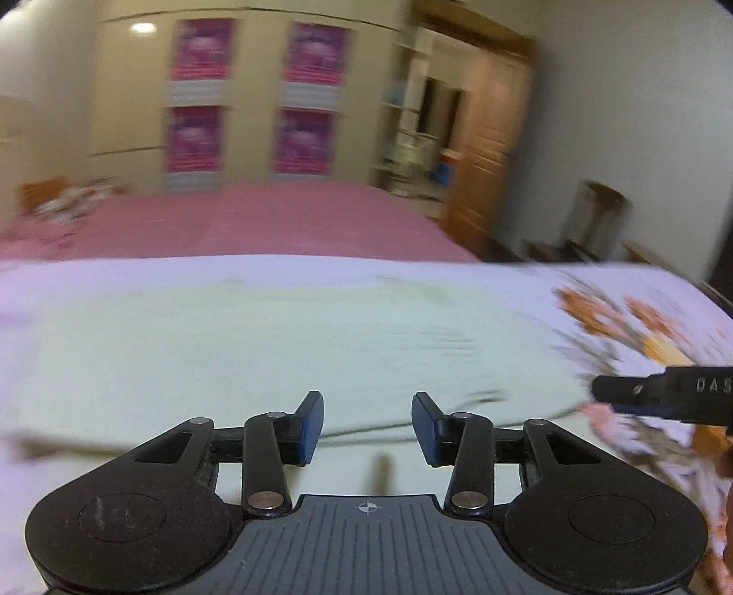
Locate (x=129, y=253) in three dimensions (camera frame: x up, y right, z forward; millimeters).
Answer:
(155, -784, 970)

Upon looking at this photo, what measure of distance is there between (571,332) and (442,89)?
17.202 feet

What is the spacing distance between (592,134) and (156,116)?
9.881ft

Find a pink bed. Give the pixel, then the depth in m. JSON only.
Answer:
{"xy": [257, 219], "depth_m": 1.273}

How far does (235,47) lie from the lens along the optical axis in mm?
1689

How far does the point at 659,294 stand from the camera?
0.587 m

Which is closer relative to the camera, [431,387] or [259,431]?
[259,431]

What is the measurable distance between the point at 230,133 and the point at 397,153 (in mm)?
1479

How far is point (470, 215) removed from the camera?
10.291ft

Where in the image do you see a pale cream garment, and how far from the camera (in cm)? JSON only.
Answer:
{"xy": [285, 348], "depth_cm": 25.8}

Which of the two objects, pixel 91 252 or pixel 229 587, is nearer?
pixel 229 587

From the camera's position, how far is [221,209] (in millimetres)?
1352

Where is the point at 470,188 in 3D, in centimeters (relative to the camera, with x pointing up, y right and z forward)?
(104.3, 98.4, 312.1)

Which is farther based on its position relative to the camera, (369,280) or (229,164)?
(229,164)

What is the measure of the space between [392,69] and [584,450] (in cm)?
266.8

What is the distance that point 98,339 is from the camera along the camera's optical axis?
21.7cm

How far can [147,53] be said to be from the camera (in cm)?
147.1

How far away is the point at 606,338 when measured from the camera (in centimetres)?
37.5

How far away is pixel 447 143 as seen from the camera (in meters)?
4.720
